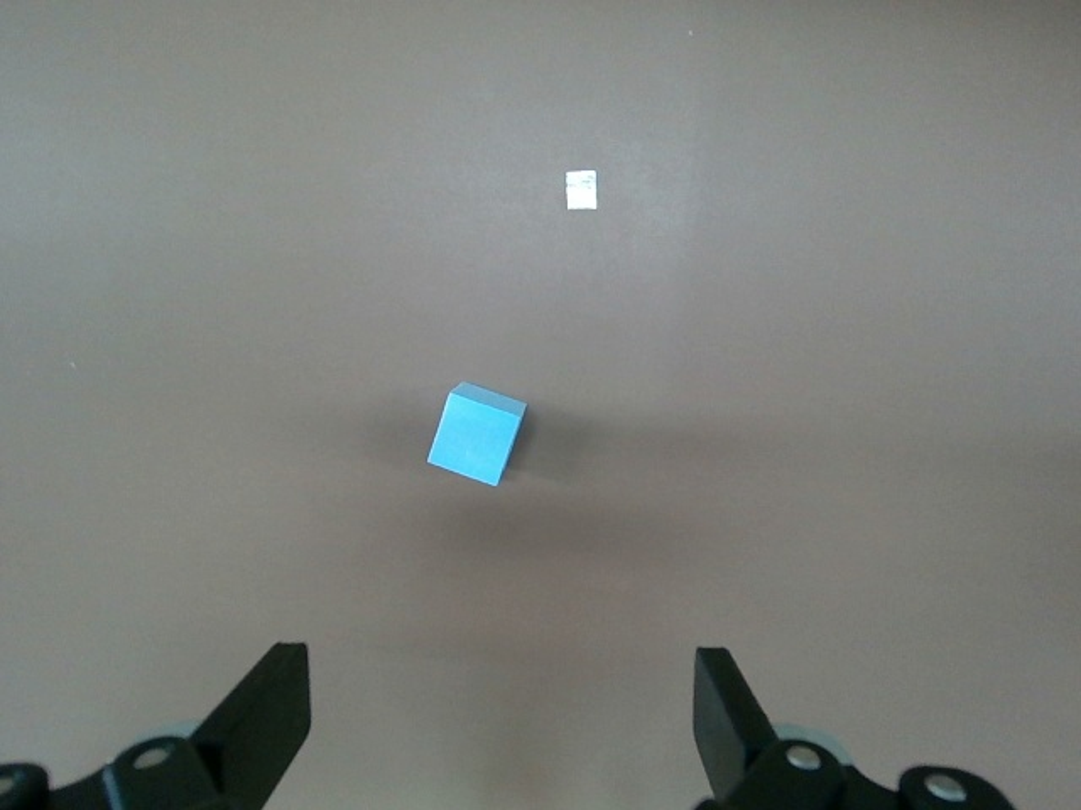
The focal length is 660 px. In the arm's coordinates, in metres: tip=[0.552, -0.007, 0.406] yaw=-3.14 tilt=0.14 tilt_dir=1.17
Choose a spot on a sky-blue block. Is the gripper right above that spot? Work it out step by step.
Sky-blue block: at (482, 421)
Going straight down, the gripper lands at: (558, 384)
Offset right in the picture ≈ -0.058 m
Offset up in the picture ≈ -0.019 m
Picture right, in the arm's axes = (cos(yaw), sin(yaw)) = (cos(-3.14), sin(-3.14)) = (-1.000, -0.002)
Picture up, in the arm's axes = (-sin(yaw), cos(yaw)) = (0.002, -1.000)
Move = offset right × picture right + offset up × picture up = -0.058 × (-1.000, -0.002) + (-0.019) × (0.002, -1.000) = (0.058, 0.019) m
New position = tip + move = (0.552, -0.007) + (0.058, 0.019) = (0.610, 0.012) m
Length of the move = √(0.058² + 0.019²) = 0.061 m
Lined up (within 0.02 m)? 0.061 ≥ 0.02, so no
